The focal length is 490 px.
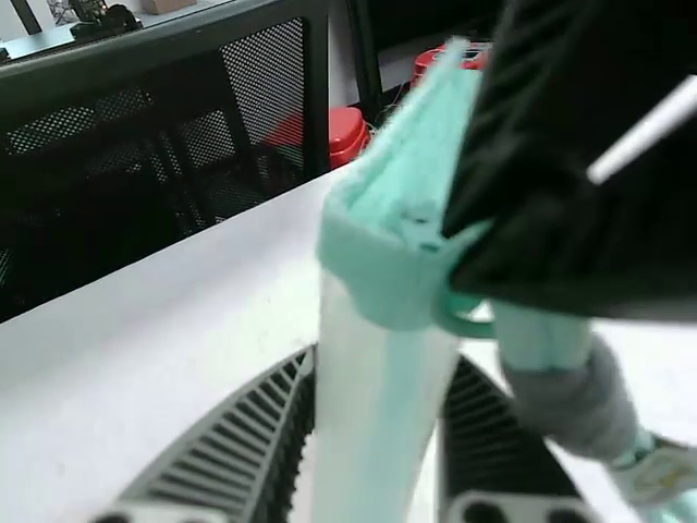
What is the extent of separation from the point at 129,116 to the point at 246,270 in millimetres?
192

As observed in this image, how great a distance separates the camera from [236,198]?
60.3 centimetres

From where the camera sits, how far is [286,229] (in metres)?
0.453

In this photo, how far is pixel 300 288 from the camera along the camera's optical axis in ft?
1.272

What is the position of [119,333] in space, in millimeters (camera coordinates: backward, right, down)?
(-400, -186, 55)

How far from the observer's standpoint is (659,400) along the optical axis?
25.7 cm

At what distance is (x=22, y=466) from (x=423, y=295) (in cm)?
35.3

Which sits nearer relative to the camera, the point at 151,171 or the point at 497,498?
the point at 497,498

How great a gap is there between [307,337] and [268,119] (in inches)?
12.69

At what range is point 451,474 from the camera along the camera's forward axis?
0.086 meters

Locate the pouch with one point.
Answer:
(380, 327)

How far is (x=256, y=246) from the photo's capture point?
444mm

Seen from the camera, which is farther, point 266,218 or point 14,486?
point 266,218

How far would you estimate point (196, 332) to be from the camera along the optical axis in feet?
1.243

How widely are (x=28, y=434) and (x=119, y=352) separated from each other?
3.09 inches

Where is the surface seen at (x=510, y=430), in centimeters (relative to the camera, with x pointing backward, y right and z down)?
(-9.3, 3.0, 3.1)

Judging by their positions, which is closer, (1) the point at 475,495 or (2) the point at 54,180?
(1) the point at 475,495

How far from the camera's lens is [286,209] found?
1.561 feet
